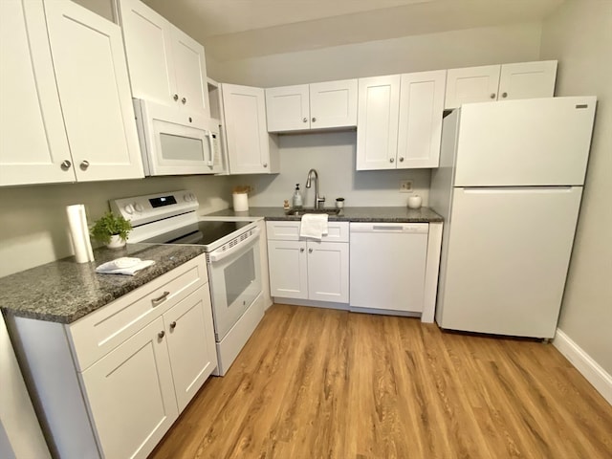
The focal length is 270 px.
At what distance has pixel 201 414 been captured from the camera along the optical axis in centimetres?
151

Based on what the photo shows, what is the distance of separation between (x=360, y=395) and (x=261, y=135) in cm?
222

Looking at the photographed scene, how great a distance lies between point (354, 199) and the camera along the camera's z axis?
9.14 feet

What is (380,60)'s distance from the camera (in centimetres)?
245

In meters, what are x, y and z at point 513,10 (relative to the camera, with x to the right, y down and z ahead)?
(1.60, -1.69, 2.05)

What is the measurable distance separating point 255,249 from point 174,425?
4.11 feet

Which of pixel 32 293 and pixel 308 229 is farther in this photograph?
pixel 308 229

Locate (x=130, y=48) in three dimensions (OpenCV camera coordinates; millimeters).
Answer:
(-915, -945, 1383)

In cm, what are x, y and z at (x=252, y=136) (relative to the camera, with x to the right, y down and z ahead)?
(-50, -87, 248)

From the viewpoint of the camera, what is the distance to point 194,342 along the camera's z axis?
4.85 ft

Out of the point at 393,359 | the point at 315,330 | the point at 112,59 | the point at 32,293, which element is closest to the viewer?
the point at 32,293

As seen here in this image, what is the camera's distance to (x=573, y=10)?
5.95 feet

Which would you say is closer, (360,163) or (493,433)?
(493,433)

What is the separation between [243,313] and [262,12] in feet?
7.49

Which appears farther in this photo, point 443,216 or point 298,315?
point 298,315

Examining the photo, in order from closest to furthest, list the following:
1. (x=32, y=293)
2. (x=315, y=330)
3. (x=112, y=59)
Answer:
(x=32, y=293) < (x=112, y=59) < (x=315, y=330)

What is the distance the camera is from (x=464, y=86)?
2.10 meters

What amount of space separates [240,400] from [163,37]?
223cm

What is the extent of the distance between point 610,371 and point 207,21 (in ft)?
11.7

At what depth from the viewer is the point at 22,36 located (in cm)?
97

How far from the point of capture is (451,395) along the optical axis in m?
1.57

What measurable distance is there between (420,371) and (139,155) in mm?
2179

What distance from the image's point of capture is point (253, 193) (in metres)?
3.03
